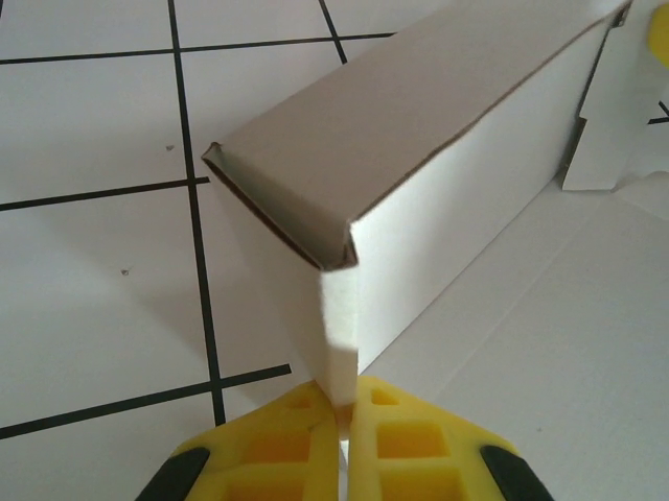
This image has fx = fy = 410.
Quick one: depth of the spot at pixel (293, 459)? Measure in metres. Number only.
0.072
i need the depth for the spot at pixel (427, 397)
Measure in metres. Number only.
0.166
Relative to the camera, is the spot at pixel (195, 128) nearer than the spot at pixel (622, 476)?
no
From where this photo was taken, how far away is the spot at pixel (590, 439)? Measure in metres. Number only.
0.164
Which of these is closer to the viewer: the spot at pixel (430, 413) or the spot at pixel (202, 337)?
spot at pixel (430, 413)
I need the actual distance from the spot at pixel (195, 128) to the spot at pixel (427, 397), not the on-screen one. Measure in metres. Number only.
0.176
